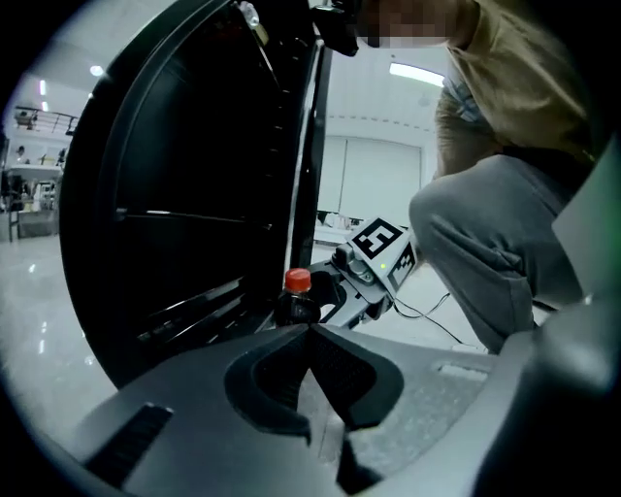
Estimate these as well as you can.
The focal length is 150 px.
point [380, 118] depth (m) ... 2.46
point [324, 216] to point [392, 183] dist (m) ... 1.78
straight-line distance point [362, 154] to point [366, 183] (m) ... 0.73
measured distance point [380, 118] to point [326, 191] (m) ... 2.15
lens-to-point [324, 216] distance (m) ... 3.37
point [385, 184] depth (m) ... 3.02
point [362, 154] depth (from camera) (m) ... 3.02
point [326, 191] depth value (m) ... 3.30
